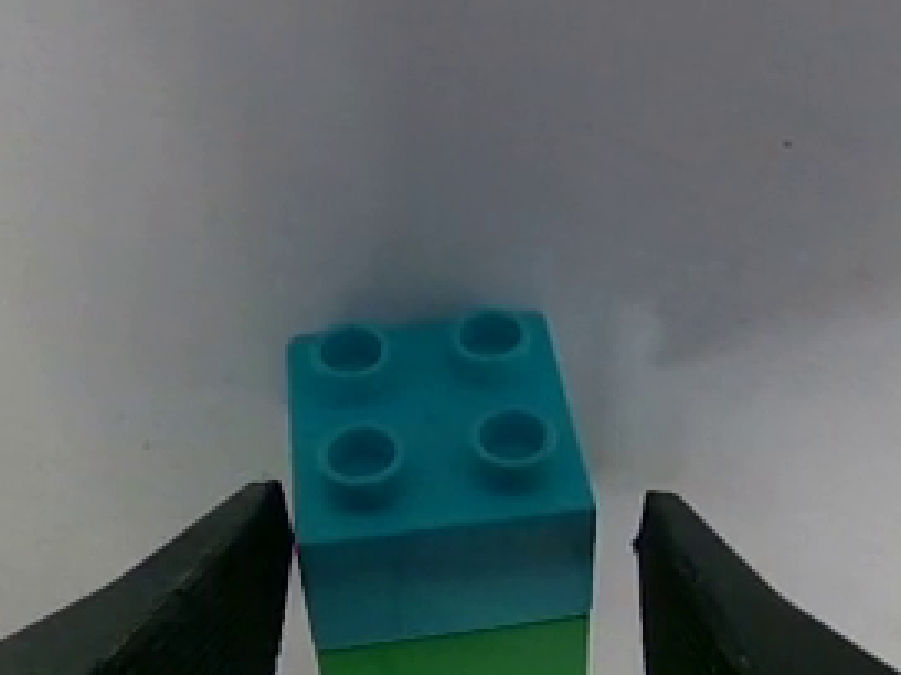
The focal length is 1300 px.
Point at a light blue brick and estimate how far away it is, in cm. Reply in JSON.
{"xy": [442, 494], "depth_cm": 13.5}
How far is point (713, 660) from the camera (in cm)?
9.4
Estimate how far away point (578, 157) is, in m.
0.142
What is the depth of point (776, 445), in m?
0.182
